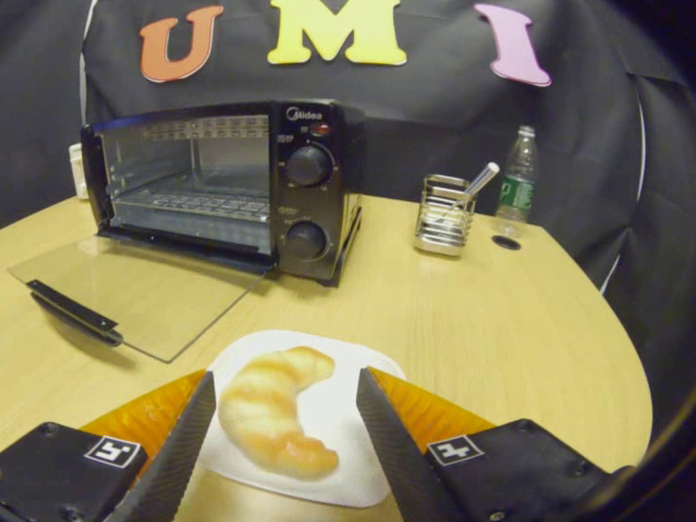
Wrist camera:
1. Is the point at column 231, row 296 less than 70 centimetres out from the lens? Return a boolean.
True
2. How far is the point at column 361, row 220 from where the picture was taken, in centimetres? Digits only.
51.4
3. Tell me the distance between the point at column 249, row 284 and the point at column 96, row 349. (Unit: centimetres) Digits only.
17.7
